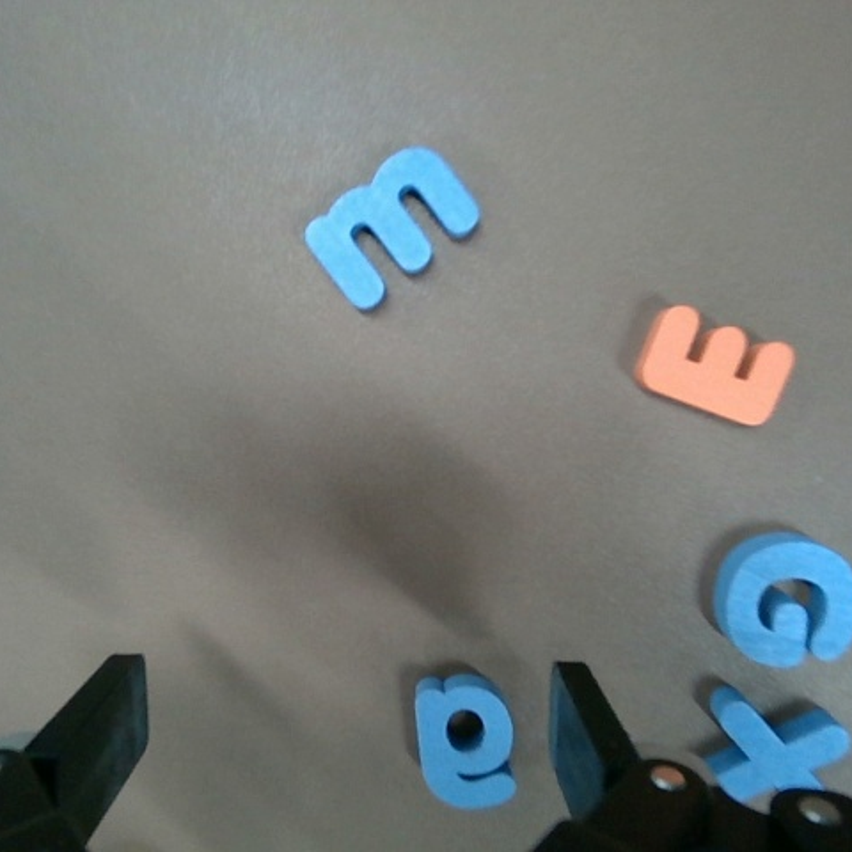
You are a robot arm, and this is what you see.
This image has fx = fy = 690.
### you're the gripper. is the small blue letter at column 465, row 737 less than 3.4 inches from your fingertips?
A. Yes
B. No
A.

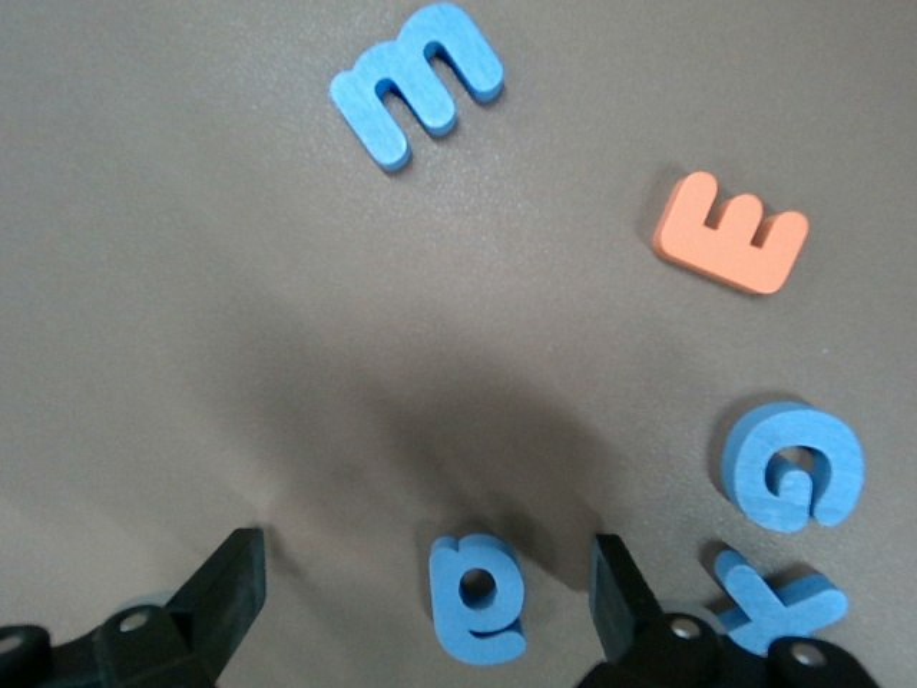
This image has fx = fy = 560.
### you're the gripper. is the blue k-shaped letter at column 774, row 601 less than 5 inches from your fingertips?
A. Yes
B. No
A.

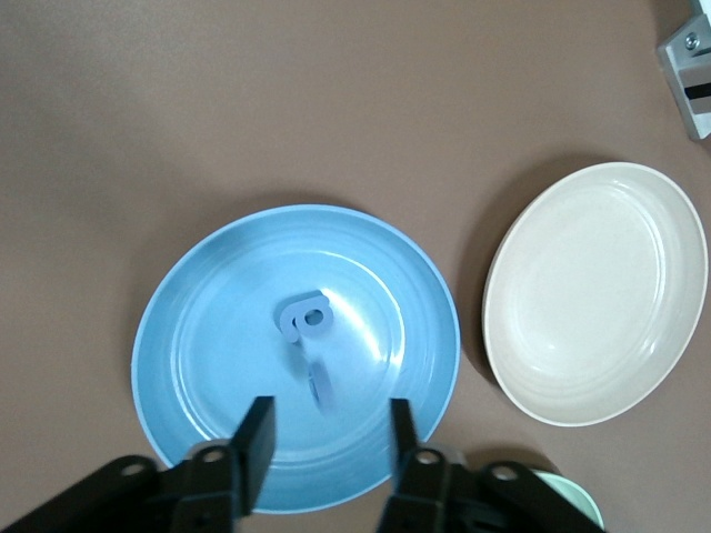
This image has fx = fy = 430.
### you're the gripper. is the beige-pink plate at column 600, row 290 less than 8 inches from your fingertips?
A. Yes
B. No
B.

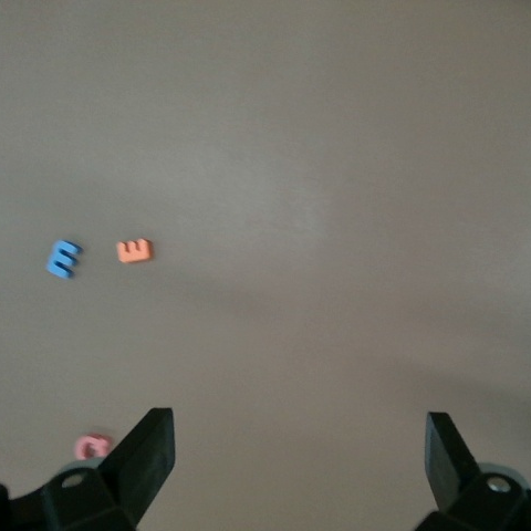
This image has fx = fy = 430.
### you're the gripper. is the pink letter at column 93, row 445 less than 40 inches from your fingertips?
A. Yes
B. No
A.

